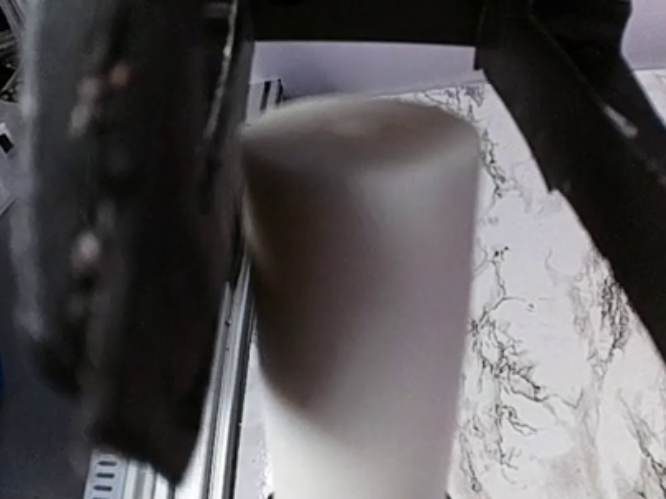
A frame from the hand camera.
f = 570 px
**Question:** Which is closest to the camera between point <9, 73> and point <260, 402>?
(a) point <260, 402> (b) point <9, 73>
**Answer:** a

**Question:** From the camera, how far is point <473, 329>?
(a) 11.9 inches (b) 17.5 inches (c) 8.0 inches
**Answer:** b

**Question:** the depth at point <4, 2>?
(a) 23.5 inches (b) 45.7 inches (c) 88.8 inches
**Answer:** a

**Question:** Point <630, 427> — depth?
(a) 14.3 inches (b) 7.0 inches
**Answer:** a

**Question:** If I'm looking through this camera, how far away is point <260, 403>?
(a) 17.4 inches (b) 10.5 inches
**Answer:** a

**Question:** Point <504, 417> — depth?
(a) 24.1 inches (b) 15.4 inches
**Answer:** b

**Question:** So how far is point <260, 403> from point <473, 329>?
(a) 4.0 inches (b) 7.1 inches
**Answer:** b

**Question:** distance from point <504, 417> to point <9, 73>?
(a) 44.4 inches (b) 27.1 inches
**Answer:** a

